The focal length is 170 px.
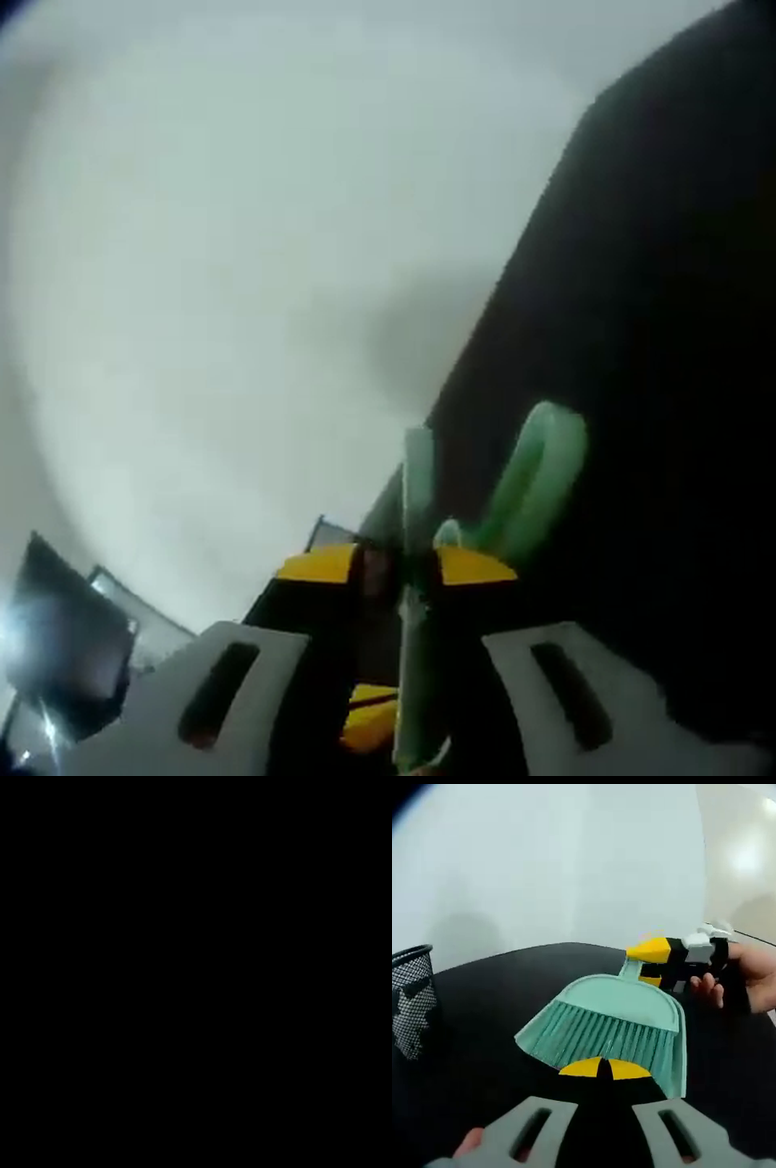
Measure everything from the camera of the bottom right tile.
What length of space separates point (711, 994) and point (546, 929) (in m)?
0.593

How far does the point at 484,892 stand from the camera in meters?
0.384

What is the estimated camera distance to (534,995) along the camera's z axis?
23.5 cm

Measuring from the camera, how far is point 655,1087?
6.6 centimetres

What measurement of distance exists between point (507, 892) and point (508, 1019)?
43.9cm

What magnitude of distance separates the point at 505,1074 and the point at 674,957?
203 mm

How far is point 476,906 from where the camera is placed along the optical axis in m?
0.380

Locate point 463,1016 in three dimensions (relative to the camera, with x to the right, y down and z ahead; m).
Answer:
(-0.155, 0.048, 0.168)

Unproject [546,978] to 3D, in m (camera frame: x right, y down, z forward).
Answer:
(-0.066, 0.005, 0.297)

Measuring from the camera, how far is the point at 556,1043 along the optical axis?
0.130m

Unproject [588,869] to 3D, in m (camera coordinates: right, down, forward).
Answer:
(0.005, -0.437, 0.600)

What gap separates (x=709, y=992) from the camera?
15.7 centimetres

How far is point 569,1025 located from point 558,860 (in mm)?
654

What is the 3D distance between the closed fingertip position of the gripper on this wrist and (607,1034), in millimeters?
13

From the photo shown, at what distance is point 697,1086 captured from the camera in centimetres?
8.8

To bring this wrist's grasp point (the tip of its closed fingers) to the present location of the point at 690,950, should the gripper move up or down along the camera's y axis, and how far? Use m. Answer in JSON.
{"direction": "up", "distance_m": 0.084}

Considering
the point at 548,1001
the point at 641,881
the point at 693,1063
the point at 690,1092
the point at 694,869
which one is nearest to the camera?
the point at 690,1092

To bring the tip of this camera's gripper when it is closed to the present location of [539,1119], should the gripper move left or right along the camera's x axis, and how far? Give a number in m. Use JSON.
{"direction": "left", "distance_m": 0.034}

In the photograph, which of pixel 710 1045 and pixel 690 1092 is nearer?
pixel 690 1092

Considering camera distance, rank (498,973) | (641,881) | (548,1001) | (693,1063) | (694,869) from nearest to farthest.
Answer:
(693,1063)
(548,1001)
(498,973)
(694,869)
(641,881)

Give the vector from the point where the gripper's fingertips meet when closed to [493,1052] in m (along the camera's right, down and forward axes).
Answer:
(-0.096, 0.012, 0.002)

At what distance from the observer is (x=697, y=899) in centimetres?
40.3

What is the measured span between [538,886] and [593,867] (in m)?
0.237

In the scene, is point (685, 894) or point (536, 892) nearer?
point (685, 894)

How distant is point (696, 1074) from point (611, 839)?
746 mm

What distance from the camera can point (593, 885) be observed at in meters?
0.609

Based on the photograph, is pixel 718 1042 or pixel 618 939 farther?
pixel 618 939
